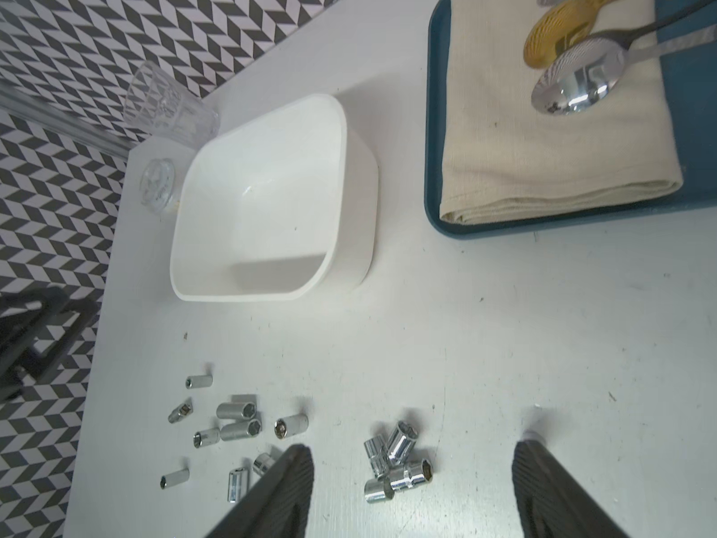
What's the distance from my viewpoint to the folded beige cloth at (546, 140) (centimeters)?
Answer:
18.7 centimeters
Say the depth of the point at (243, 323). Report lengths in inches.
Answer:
13.8 inches
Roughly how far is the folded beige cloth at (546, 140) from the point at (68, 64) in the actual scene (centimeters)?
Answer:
72.7 centimeters
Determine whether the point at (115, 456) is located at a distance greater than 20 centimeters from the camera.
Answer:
yep
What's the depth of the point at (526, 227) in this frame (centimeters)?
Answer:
19.7 centimeters
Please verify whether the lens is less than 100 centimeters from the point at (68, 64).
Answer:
yep
